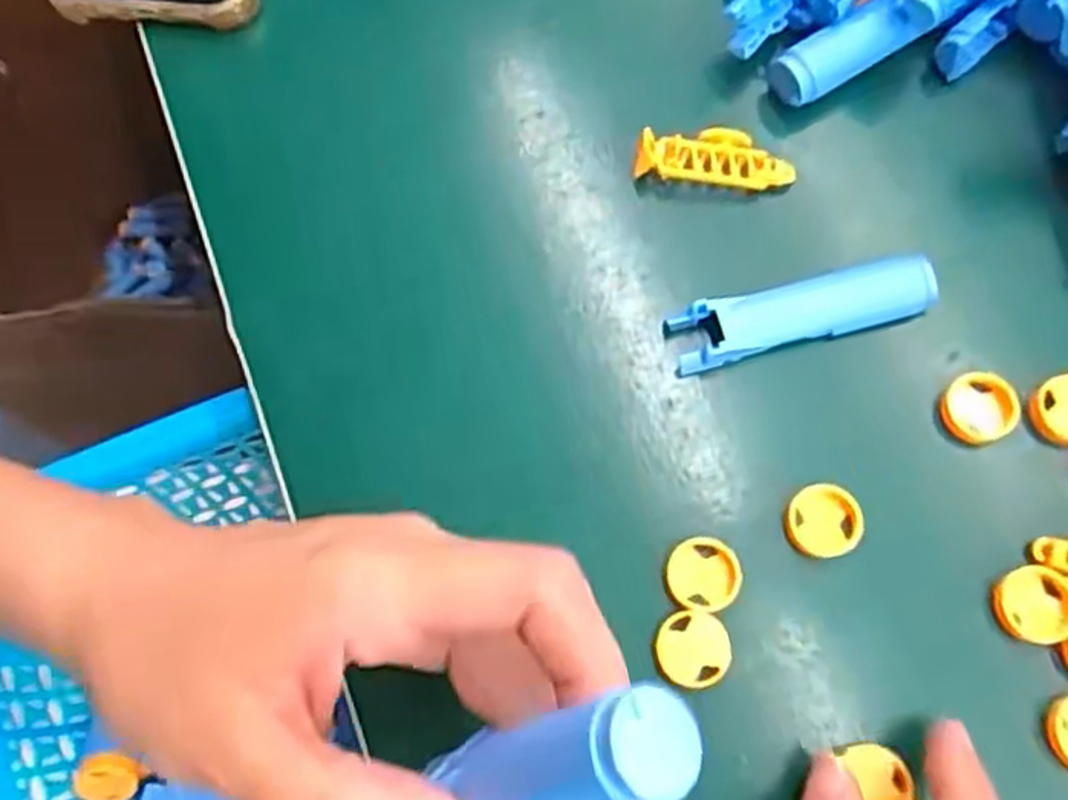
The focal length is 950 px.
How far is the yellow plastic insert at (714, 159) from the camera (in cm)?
29.4
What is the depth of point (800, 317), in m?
0.270
